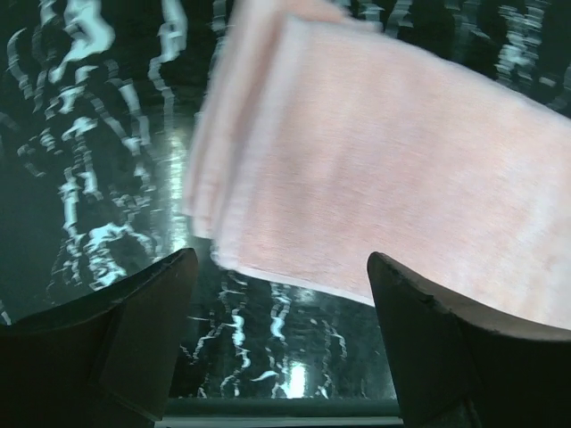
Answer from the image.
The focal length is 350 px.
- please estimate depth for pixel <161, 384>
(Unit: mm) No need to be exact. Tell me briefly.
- 110 mm from the camera.
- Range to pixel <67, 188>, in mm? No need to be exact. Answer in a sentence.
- Pixel <67, 188> sits about 245 mm away.
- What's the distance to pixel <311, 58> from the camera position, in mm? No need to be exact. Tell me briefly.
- Roughly 217 mm from the viewpoint.
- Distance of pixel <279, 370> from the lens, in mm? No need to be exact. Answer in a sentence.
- Its depth is about 306 mm.
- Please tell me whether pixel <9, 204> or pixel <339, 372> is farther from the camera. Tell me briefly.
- Pixel <339, 372>, by depth.
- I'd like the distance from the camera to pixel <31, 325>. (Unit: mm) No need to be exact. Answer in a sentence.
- I'd say 67 mm.
